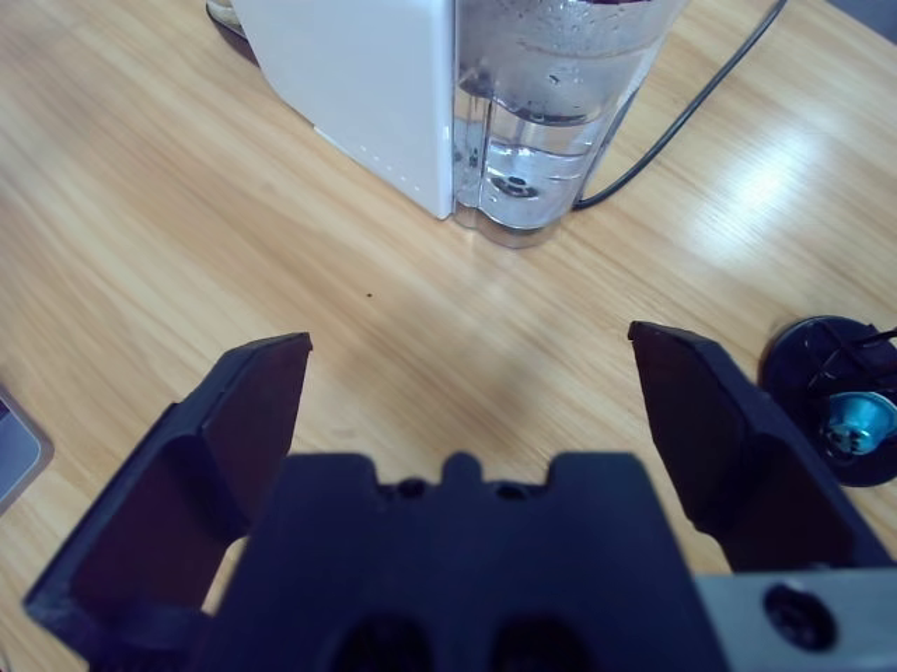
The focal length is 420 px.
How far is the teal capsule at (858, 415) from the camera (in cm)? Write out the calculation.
Physical size ≈ 3.5 cm
Endpoints: (858, 392), (858, 455)
Size in pixels = 455 - 392 = 63 px
Distance = focal length × physical size / size in pixels = 420 × 3.5 / 63 = 23.3 cm
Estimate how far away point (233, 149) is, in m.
0.31
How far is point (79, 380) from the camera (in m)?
0.26
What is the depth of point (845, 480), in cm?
24.7
